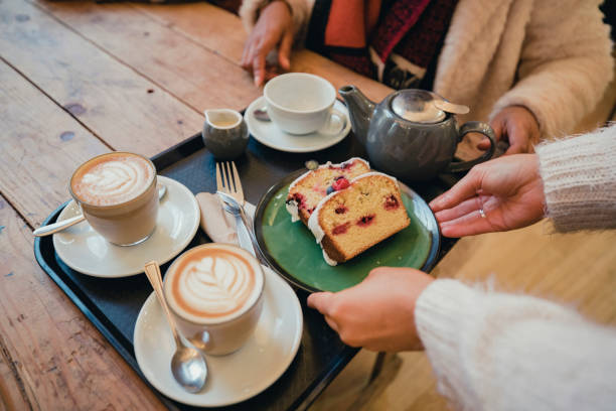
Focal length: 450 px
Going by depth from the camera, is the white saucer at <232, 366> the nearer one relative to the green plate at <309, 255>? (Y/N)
Y

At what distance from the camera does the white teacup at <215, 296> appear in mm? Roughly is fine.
The distance from the camera to the white teacup at <215, 296> is 365 mm.

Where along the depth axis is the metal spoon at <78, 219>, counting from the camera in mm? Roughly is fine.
The image puts the metal spoon at <78, 219> at a depth of 459 mm.

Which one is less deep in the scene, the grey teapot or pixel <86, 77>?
Of the grey teapot and pixel <86, 77>, the shallower in depth is the grey teapot.

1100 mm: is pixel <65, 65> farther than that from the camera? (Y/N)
N

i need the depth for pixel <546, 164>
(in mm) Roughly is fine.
In camera coordinates, pixel <546, 164> has a depth of 471 mm.

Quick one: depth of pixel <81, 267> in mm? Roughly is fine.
The camera is separated from pixel <81, 267> by 428 mm.

